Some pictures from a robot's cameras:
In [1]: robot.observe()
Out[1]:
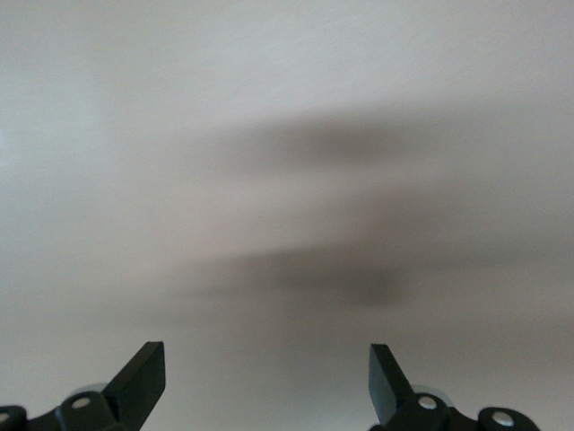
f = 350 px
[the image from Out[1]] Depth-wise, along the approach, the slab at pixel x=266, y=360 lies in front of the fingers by 0.10 metres.
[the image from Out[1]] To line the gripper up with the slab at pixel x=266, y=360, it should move 0.01 metres left and 0.06 metres down.
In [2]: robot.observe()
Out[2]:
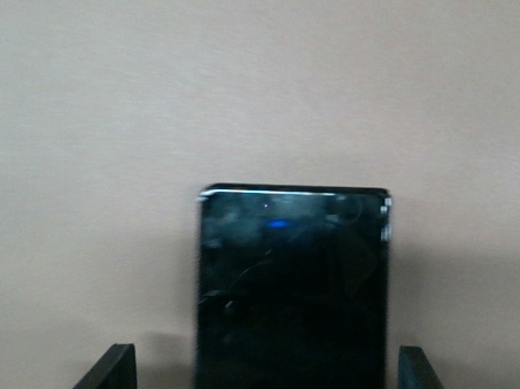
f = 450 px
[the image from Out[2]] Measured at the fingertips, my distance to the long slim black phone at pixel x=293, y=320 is 0.02 metres.
